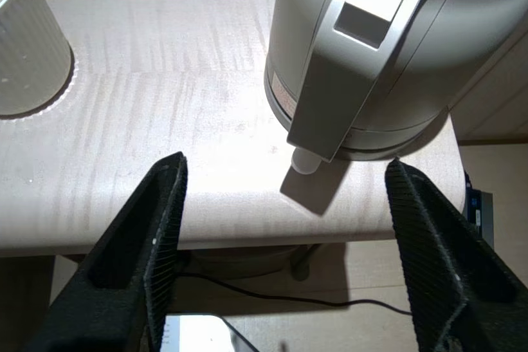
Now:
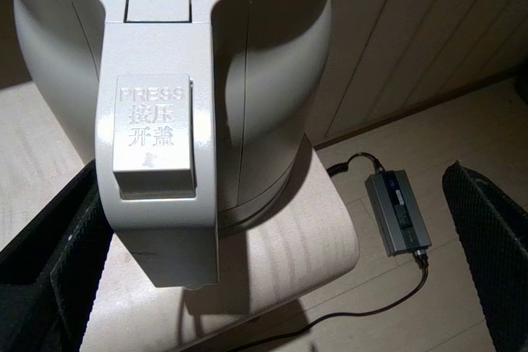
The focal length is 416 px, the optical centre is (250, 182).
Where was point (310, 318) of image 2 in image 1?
[352, 297]
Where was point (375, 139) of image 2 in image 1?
[473, 156]
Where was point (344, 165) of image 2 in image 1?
hidden
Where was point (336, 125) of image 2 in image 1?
hidden
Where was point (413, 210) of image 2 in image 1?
[487, 235]
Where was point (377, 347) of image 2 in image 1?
[405, 346]
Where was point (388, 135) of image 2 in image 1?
[487, 155]
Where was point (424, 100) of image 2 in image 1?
out of view
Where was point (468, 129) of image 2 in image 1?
out of view
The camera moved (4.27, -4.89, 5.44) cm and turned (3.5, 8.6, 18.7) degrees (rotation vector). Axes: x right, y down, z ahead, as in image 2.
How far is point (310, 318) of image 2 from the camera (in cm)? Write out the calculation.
Match in image 1: (352, 297)
Lens distortion: small
With the camera's turn undone = (352, 297) rotated by (-3.5, -8.6, -18.7) degrees = (325, 292)
Shift in y = 292 − 318 = -26 px
Pixels from centre = 292 − 182 = 110 px
Depth = (focal length × move down − pixels from centre × move ahead) ÷ shift = (416 × (-4.89) − 110 × 5.44) ÷ (-26) = (-2034.24 − 598.4) ÷ (-26) = -2632.64 ÷ (-26) = 101.3 cm
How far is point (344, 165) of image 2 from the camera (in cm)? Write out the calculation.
Match in image 1: hidden, so can't triangulate
Depth ≈ 117.9 cm
